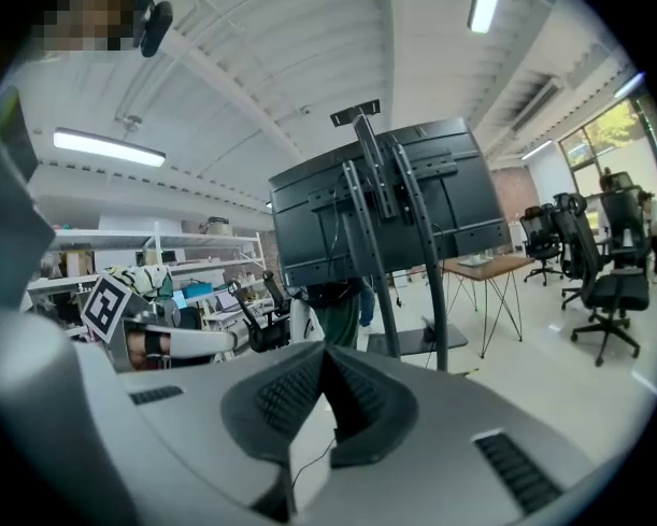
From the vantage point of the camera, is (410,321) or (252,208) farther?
(252,208)

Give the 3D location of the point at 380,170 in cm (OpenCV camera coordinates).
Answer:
(21.8, -38.6, 60.9)

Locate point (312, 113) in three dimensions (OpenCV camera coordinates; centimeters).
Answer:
(-18.8, -185.3, 157.1)

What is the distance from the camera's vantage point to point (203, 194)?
8.325 ft

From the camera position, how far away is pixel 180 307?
1.11 meters

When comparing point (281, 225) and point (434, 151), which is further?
point (281, 225)

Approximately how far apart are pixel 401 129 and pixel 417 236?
1.889 feet

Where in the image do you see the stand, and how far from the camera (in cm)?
(380, 278), 61.0 cm

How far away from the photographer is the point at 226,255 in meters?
3.06

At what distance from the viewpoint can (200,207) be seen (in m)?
2.58

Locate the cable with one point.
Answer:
(315, 458)

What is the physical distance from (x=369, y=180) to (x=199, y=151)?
242.8 centimetres

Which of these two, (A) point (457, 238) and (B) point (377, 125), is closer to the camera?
(A) point (457, 238)

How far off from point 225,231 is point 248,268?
1.10 meters

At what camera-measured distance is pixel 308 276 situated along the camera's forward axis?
821 millimetres

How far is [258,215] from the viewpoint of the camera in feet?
13.50

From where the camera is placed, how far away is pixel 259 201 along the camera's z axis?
145.19 inches

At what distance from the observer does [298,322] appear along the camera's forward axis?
126.6 centimetres

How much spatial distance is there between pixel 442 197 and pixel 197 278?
3263mm
